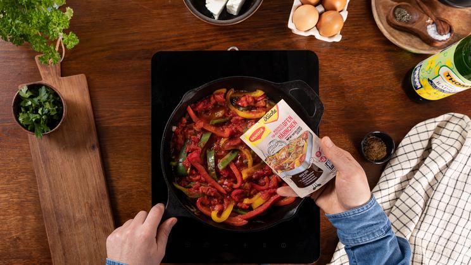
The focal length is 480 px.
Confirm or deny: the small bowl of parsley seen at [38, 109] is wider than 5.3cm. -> Yes
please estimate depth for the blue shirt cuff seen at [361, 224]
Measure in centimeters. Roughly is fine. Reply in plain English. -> I'd estimate 76cm.
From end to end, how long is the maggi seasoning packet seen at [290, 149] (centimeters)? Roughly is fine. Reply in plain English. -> Probably 15cm.
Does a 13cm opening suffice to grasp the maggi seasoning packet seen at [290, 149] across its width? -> Yes
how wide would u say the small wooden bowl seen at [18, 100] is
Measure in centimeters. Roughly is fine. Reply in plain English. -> Probably around 9cm.
